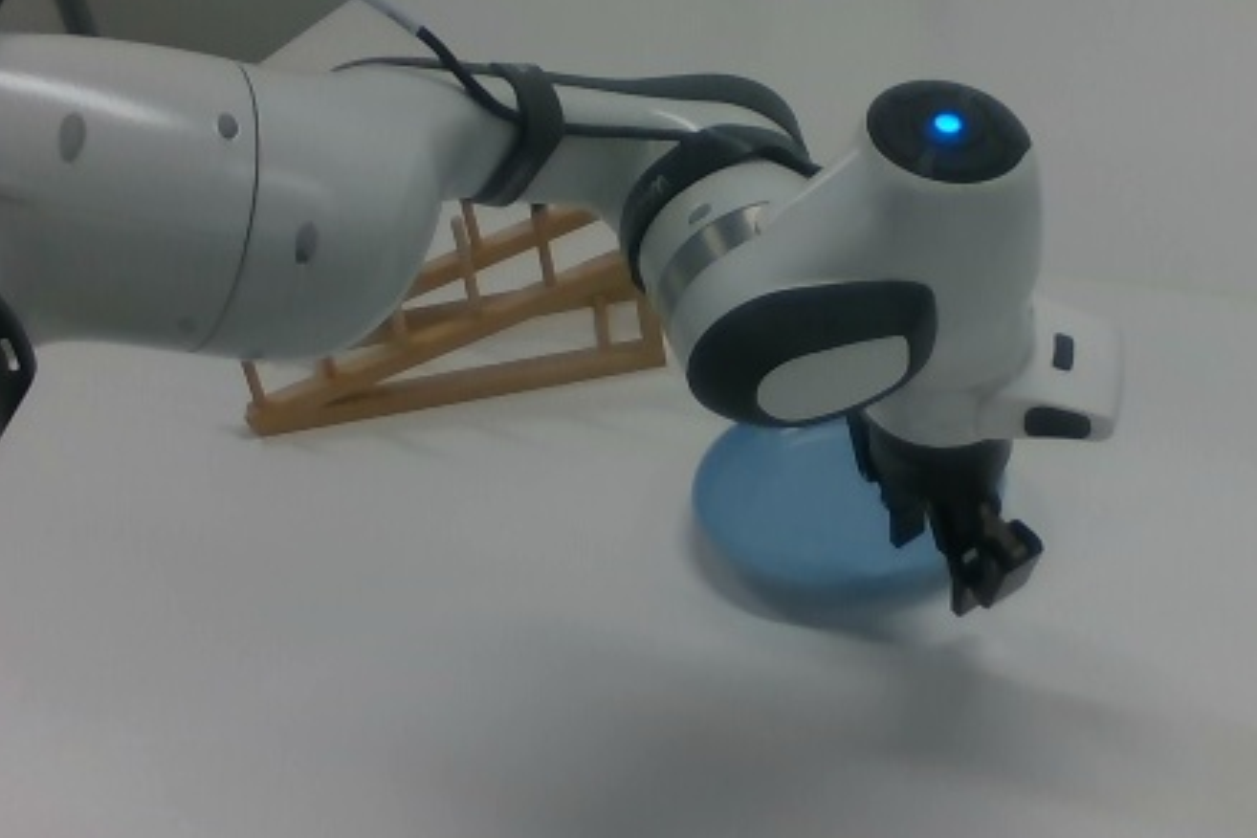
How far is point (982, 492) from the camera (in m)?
0.890
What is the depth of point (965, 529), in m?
0.911
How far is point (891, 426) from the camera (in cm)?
84.7
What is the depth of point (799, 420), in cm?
76.4
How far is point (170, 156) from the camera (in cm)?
58.5
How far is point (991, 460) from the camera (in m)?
0.875
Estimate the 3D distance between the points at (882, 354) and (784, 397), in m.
0.046
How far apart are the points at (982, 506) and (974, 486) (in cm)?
2.6
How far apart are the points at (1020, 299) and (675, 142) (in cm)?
17.0
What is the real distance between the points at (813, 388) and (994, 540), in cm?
20.2
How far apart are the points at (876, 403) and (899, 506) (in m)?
0.165
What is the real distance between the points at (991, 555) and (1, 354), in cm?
53.0
